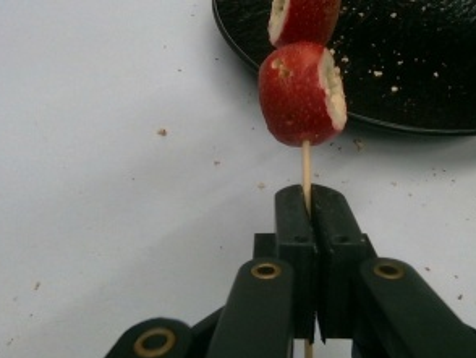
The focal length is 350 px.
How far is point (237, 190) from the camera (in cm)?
15.5
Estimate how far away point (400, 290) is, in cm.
6.3
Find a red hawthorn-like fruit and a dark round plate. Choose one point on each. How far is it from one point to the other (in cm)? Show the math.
Red hawthorn-like fruit: pixel (300, 81), depth: about 8.2 cm
Dark round plate: pixel (450, 63), depth: about 20.9 cm
Difference in the image plane: about 11.4 cm
Depth difference = 20.9 - 8.2 = 12.7 cm
Distance = sqrt(difference in the image plane^2 + depth difference^2) = sqrt(11.4^2 + 12.7^2) = 17.1 cm
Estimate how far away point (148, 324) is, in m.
0.06
